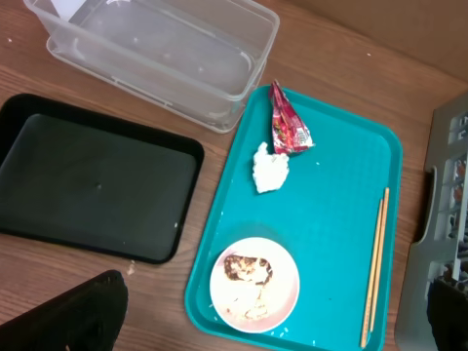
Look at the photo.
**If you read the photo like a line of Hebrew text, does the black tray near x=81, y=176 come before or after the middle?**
after

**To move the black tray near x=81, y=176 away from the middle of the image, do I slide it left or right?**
left

